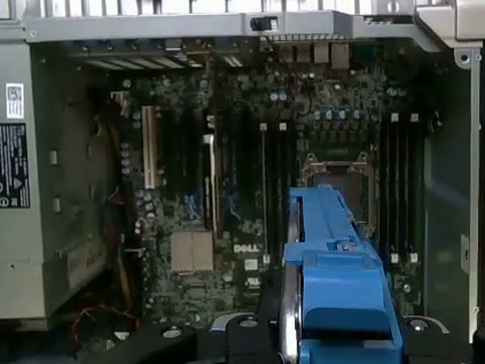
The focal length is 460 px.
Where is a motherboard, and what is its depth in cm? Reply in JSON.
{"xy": [241, 109], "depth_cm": 48.3}
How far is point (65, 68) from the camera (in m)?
0.385
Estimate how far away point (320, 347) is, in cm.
10.2
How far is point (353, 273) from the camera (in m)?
0.114
